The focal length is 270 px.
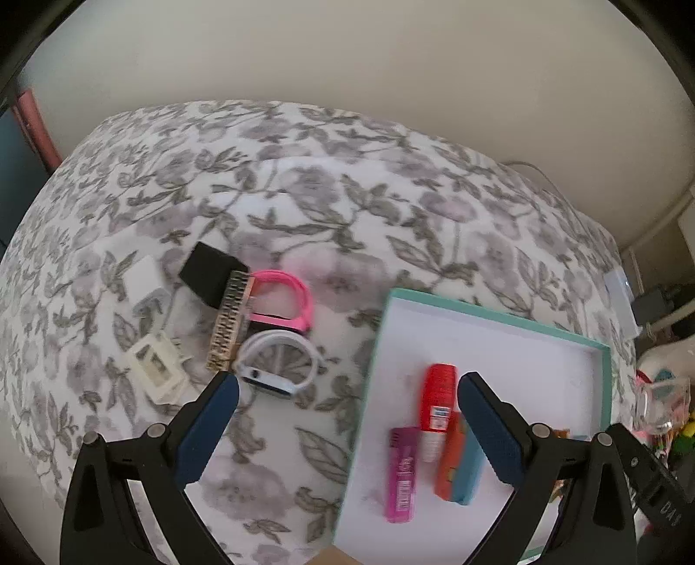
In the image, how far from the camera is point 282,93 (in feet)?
1.144

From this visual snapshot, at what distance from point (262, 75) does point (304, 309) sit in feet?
1.390

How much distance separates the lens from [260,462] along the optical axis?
0.544 feet

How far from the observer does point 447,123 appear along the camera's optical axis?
33.3 cm

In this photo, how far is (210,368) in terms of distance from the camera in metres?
0.178

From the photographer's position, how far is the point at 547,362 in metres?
0.211

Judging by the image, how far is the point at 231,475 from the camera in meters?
0.158

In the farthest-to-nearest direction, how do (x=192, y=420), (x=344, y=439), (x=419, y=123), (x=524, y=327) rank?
(x=419, y=123), (x=524, y=327), (x=344, y=439), (x=192, y=420)

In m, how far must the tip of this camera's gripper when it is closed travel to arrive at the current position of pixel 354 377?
0.073

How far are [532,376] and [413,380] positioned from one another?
128 mm

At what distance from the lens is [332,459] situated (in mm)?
173

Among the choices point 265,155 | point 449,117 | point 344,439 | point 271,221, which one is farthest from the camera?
point 449,117

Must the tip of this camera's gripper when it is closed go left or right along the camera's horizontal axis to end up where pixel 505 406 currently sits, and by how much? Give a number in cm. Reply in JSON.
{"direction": "right", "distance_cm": 5.6}

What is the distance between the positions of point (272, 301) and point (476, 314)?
0.170 meters

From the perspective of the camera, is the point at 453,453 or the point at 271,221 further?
the point at 271,221

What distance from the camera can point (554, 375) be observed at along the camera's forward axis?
0.206 m

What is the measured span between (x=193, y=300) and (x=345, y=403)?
157 millimetres

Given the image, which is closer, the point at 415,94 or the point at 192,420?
the point at 192,420

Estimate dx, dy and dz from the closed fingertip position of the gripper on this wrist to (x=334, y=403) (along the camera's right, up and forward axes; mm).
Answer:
(-9, -44, 59)

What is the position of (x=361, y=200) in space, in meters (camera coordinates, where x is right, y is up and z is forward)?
(0.015, 0.101, 0.262)

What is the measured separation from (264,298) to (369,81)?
359mm

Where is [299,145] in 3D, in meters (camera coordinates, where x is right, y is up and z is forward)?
(-0.061, 0.196, 0.298)

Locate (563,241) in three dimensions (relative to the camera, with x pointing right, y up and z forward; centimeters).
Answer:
(31.1, 8.1, 28.3)

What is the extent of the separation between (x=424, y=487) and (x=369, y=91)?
49.5cm

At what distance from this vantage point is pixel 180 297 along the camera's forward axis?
20.9 centimetres

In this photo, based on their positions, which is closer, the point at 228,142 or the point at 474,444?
the point at 474,444

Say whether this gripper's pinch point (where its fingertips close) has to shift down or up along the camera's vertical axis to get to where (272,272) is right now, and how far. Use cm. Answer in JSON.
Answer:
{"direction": "up", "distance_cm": 5.6}
